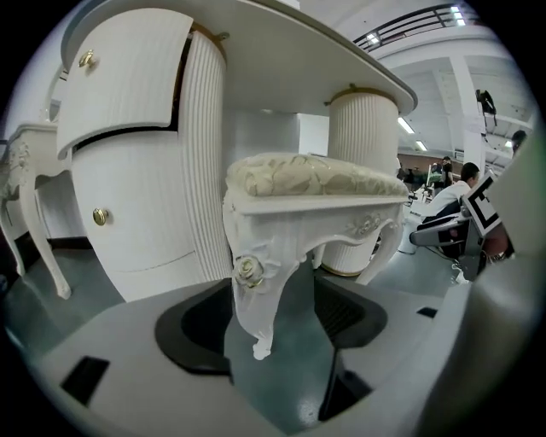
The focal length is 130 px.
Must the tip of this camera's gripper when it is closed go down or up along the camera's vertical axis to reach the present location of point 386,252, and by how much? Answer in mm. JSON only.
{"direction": "down", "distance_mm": 39}

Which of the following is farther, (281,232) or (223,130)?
(223,130)

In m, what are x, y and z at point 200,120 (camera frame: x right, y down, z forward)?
(-0.127, -0.166, 0.175)

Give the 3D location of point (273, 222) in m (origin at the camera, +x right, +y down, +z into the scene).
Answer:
(0.000, 0.004, 0.092)

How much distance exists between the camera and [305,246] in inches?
4.56

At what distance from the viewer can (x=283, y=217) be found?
0.307 ft

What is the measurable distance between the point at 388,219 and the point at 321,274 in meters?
0.392

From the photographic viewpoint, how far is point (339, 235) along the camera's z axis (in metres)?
0.134

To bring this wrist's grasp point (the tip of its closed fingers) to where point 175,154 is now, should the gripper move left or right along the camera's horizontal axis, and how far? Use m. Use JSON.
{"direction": "left", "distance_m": 0.155}

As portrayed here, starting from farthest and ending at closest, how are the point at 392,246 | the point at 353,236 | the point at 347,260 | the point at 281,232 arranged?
1. the point at 347,260
2. the point at 392,246
3. the point at 353,236
4. the point at 281,232

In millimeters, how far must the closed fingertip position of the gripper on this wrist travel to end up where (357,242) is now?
122

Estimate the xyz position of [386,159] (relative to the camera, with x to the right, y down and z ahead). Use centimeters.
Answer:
(37.6, -19.3, 32.9)

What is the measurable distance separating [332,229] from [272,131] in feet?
2.199

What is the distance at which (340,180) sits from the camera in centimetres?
9.8

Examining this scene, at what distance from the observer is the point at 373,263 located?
300mm

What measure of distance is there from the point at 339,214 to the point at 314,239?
3.5 centimetres

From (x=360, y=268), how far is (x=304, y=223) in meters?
0.567

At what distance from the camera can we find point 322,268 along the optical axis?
52.4 centimetres

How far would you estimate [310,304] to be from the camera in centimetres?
37.4

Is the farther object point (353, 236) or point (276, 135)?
point (276, 135)

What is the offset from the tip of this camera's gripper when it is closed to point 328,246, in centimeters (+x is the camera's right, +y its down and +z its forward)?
(21.5, 6.6, 38.0)

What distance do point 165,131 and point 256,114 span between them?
589mm

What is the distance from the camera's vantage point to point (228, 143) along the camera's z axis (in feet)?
1.826

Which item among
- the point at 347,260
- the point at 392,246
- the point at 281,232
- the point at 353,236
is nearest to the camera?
the point at 281,232

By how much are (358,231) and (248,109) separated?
0.715 m

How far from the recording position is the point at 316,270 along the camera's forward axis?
0.520 m
